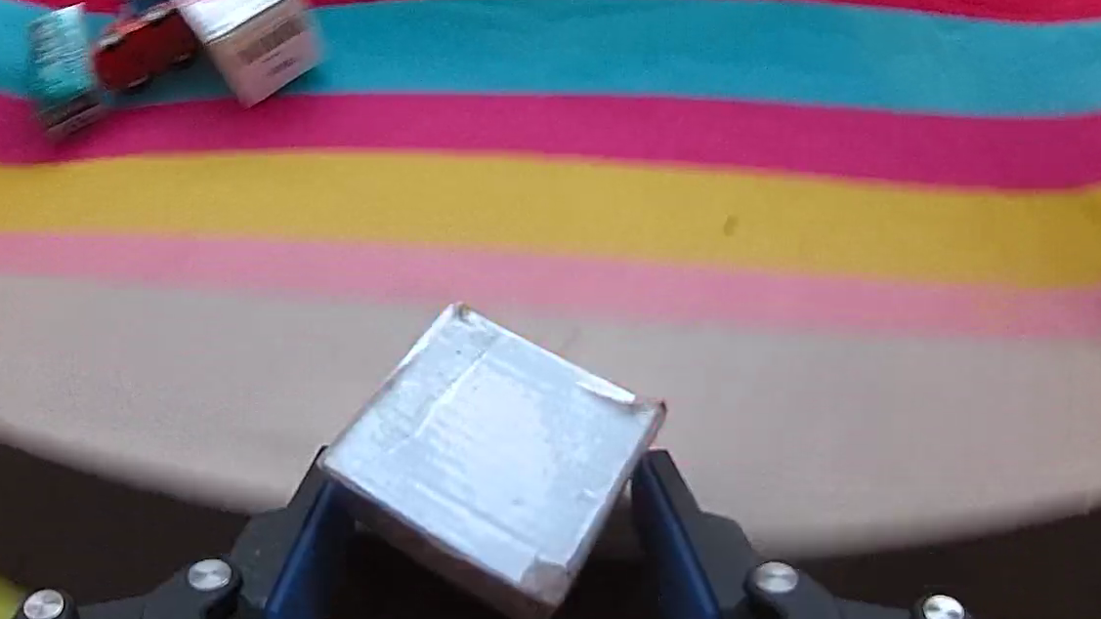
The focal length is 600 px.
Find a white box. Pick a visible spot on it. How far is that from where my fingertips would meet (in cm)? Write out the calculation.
Where the fingertips would meet: pixel (491, 501), depth ≈ 12.9 cm
White box: pixel (488, 459), depth ≈ 9.3 cm
Forward = object depth − fingertip depth = 9.3 − 12.9 = -3.6 cm
Right of the fingertips ≈ -0.1 cm
Down from the fingertips ≈ -1.7 cm
Distance = √(forward² + right² + down²) = √((-3.6)² + (-0.1)² + (-1.7)²) = 4.0 cm
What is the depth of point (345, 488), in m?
0.092
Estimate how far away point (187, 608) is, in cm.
6.5
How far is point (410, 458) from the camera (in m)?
0.093
